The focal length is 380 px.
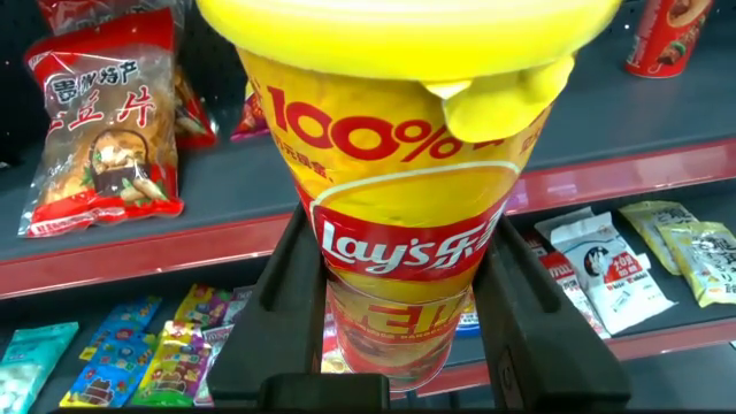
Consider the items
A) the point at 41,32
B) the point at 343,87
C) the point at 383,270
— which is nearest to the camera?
the point at 343,87

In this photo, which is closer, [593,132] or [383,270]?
[383,270]

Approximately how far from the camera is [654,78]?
485mm

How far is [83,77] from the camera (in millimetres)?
444

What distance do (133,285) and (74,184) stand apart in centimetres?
53.7

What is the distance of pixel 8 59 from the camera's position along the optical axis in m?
0.535

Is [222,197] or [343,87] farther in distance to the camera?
[222,197]

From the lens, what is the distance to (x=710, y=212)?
821 mm

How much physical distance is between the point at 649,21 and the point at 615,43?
0.117 metres

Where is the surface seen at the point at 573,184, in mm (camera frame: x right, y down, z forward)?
(207, -30, 377)

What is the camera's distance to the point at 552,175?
371mm

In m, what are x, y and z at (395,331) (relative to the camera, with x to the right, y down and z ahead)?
(0.007, 0.032, 0.102)

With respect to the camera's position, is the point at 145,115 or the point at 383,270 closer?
the point at 383,270

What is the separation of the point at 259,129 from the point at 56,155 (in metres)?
0.230

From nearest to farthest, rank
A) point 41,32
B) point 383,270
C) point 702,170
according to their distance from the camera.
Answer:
point 383,270
point 702,170
point 41,32

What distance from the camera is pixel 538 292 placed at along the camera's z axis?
8.1 centimetres

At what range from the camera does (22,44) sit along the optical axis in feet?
1.728

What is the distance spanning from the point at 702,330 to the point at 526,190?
1.909 feet

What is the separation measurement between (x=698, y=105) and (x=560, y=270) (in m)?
0.376

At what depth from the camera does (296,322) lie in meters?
0.074

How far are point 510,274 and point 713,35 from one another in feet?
2.432

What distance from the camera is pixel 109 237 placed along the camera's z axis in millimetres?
390

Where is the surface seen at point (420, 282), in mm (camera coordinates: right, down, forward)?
(12, 15, 84)
